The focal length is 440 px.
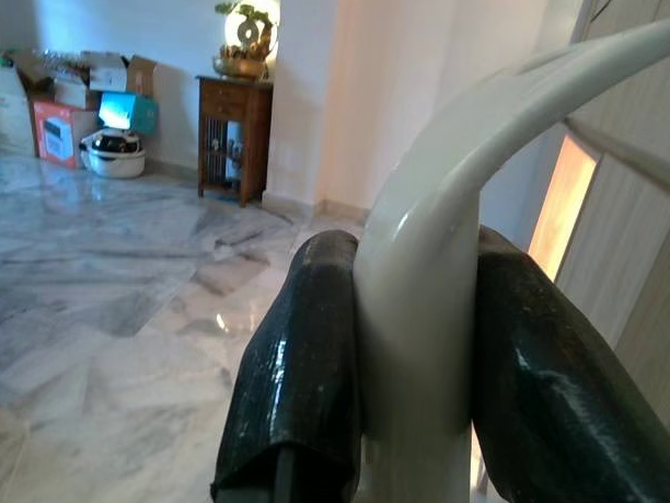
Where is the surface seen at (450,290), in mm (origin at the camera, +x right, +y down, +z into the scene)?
(17, 6, 65)

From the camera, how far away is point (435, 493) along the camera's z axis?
3.04 inches

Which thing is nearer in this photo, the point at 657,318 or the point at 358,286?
the point at 358,286

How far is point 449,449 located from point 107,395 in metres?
1.24

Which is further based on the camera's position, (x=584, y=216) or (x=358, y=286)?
(x=584, y=216)

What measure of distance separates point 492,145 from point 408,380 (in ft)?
0.12

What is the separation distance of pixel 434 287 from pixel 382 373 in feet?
0.05

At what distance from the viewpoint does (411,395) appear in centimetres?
7.0

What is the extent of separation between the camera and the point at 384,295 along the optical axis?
65 mm

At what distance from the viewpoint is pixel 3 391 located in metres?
1.09

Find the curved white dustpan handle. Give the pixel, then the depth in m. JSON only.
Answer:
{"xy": [458, 230], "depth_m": 0.064}

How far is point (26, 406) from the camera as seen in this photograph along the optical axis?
1.06 m

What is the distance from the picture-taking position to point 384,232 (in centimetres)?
6.6

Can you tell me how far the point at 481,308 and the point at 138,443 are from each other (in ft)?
3.68

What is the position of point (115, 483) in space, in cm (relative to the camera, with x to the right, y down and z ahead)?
(-44.4, 46.9, 90.5)

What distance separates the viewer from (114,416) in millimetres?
1059

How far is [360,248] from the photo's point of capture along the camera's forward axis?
70 mm

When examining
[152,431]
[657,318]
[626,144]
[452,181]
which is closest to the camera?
[452,181]
